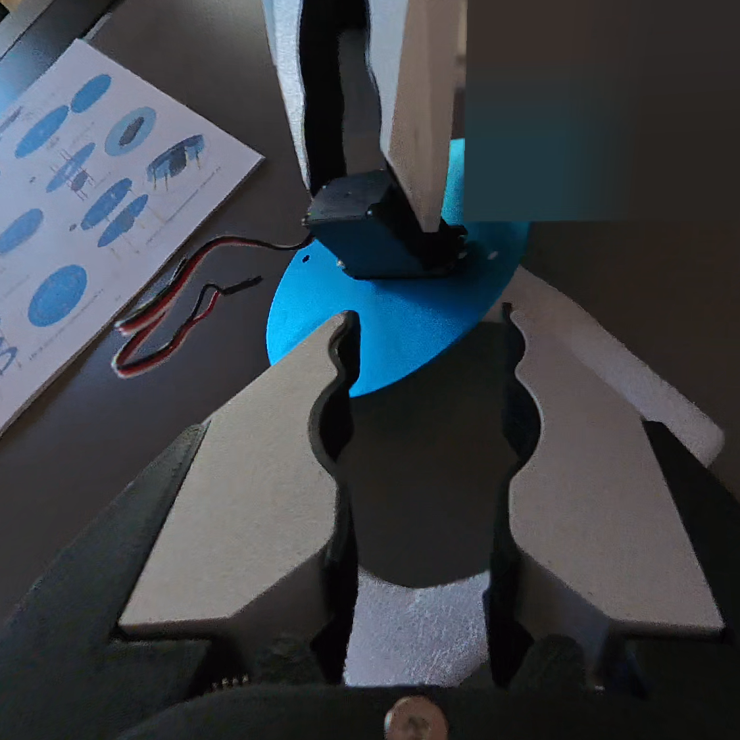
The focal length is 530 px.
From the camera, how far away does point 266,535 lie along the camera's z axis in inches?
3.01

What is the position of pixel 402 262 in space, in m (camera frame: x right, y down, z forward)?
(0.012, -0.036, 0.176)

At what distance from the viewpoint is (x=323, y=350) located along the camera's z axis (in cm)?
11.6

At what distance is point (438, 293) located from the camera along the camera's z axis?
0.17 metres

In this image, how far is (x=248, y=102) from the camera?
315 mm

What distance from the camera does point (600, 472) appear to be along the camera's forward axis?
0.08 metres

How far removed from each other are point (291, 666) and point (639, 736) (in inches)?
1.42

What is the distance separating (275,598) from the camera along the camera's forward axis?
2.71 inches

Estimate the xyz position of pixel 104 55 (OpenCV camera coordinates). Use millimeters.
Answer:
(-194, -237, 421)

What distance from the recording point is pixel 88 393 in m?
0.27

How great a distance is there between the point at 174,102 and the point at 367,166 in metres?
0.17

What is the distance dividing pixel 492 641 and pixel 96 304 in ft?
0.84

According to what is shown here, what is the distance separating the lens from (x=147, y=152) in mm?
338

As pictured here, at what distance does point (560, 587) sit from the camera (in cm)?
6.5

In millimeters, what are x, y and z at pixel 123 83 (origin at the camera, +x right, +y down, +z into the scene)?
(-167, -200, 389)
